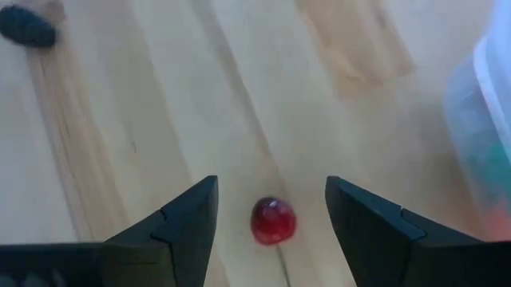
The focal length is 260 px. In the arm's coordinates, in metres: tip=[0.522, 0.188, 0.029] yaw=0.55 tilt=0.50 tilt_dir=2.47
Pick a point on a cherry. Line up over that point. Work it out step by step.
Cherry: pixel (273, 221)
Spot straight below the gripper: (283, 184)
Gap right in the image ≈ -0.004 m
Gap up in the image ≈ -0.015 m
Image right, in the arm's axes = (cos(yaw), sin(yaw)) = (cos(0.55), sin(0.55)) = (0.853, 0.523)
Image up, in the arm's axes = (-sin(yaw), cos(yaw)) = (-0.523, 0.853)
Move = gap right × image right + gap up × image up = -0.004 × (0.853, 0.523) + (-0.015) × (-0.523, 0.853) = (0.004, -0.015) m
Target = tip + move = (0.522, 0.188) + (0.004, -0.015) = (0.526, 0.173) m
Distance to move = √(0.004² + (-0.015)²) = 0.016 m
Lined up before the move (within 0.02 m)? 0.016 < 0.02, so yes
